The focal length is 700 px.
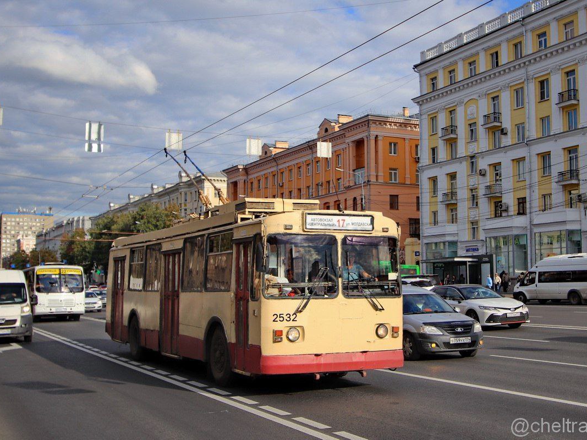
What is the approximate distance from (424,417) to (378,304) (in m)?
2.31

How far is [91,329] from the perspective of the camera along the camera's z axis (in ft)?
86.0

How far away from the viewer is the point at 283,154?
77684 millimetres

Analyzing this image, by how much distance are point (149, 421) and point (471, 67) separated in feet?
167

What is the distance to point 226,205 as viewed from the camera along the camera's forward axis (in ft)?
38.1

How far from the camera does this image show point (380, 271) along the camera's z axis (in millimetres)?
10325

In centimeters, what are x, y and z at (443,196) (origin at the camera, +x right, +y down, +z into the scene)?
(1230, -192, 5751)

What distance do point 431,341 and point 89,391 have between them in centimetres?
677

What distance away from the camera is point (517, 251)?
50621mm

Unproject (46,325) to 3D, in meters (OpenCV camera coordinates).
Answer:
(-10.32, 4.42, 29.17)

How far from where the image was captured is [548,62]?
157 ft

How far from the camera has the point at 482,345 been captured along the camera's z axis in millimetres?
14819

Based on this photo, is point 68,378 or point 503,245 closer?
point 68,378

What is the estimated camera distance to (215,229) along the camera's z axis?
11.4 metres

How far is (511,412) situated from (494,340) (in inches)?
400

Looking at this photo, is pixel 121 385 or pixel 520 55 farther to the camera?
pixel 520 55

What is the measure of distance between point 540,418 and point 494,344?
31.6ft

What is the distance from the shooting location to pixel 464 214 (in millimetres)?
55455

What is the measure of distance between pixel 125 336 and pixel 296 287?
7.56m

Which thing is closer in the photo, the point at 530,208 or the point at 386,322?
the point at 386,322

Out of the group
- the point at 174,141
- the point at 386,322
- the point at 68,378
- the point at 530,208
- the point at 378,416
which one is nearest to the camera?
the point at 378,416

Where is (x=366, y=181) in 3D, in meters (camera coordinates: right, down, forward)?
(6.90, -3.66, 65.90)

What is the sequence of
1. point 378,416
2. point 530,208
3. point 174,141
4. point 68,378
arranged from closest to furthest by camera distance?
point 378,416, point 68,378, point 174,141, point 530,208
